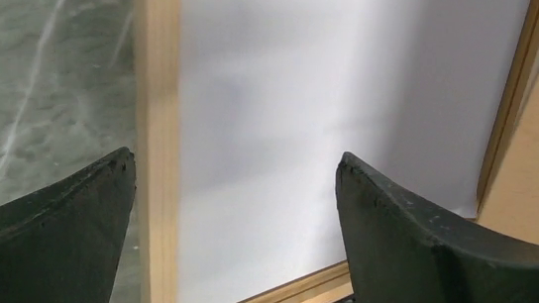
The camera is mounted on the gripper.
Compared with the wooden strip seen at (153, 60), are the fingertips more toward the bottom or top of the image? bottom
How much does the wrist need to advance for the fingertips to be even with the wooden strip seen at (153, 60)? approx. 0.051 metres
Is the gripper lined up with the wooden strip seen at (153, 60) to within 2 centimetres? no
